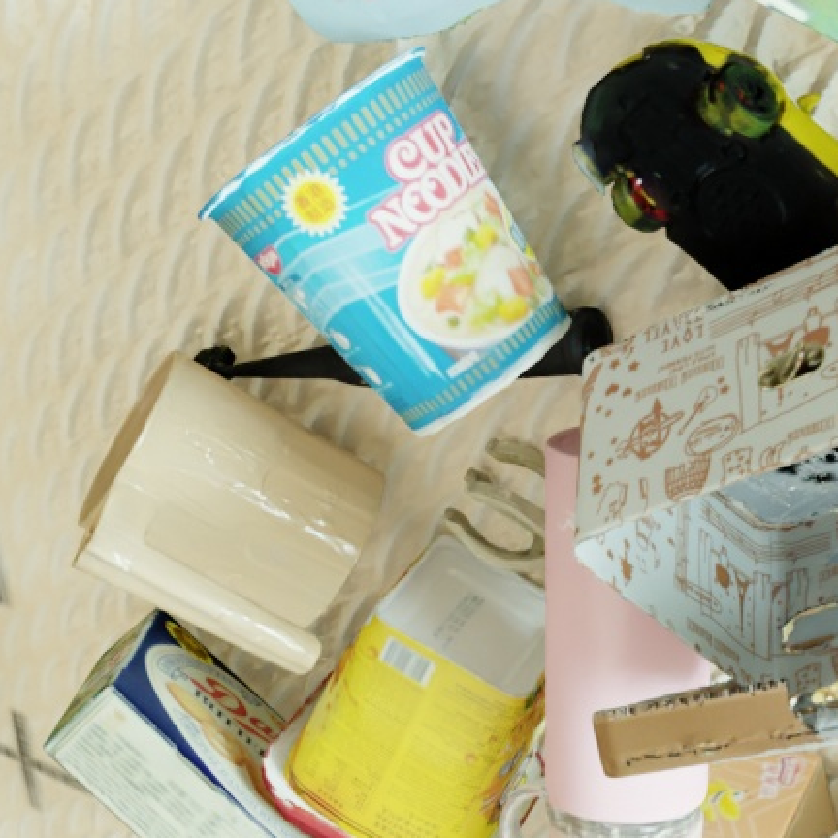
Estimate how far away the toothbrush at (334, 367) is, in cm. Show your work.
Edges: (223, 378), (615, 338)
Real size parallel to the image plane ≈ 16.0 cm
Size in pixels = √((615 − 223)² + (378 − 338)²) = 394 px
Focal length ≈ 1780 px
Depth = focal length × real size / size in pixels = 1780 × 16.0 / 394 = 72.3 cm
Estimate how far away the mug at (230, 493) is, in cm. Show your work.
Edges: (108, 450), (350, 577)
Real size parallel to the image plane ≈ 11.4 cm
Size in pixels = √((350 − 108)² + (577 − 450)²) = 273 px
Depth = focal length × real size / size in pixels = 1780 × 11.4 / 273 = 74.3 cm
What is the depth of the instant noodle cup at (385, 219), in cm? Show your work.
Edges: (303, 122), (503, 389)
Real size parallel to the image plane ≈ 11.7 cm
Size in pixels = √((503 − 303)² + (389 − 122)²) = 334 px
Depth = focal length × real size / size in pixels = 1780 × 11.7 / 334 = 62.4 cm
